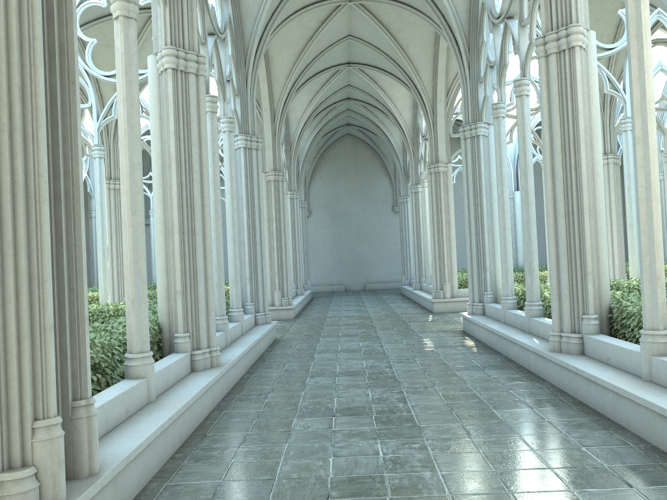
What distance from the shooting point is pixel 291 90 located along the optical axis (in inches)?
634

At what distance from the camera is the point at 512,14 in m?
9.02

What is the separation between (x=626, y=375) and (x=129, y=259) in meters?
4.64

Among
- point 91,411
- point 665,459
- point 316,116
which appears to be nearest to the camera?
point 91,411

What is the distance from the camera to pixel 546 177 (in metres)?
6.77

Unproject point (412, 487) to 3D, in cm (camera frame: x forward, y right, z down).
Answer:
(386, 53, 159)

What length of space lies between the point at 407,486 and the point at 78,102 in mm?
3229

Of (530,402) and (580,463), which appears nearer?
(580,463)

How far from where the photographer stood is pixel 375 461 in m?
4.41

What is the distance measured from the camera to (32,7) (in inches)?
119

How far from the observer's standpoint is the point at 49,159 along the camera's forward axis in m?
3.32

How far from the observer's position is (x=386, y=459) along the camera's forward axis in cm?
442

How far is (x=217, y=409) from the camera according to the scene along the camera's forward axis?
6.23 meters

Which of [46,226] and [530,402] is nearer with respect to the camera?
[46,226]

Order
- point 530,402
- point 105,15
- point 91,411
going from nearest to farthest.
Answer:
point 91,411
point 530,402
point 105,15

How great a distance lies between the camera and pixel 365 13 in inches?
559

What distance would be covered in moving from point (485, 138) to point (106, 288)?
26.4 feet

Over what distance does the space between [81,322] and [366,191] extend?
25.7 metres

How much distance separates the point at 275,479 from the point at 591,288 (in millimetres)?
4192

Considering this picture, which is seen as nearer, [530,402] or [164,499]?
[164,499]

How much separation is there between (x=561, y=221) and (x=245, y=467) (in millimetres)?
4459

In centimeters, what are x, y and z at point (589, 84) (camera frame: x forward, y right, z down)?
(667, 295, -191)

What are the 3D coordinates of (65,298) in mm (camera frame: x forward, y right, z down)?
(3334, -1547, 280)
